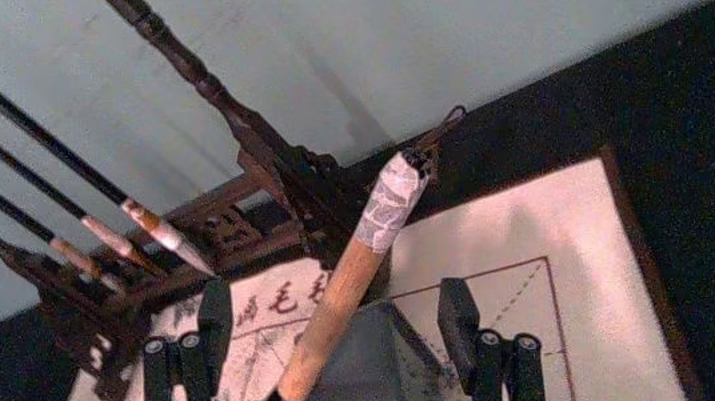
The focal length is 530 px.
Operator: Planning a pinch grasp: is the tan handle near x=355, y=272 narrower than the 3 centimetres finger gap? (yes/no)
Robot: yes
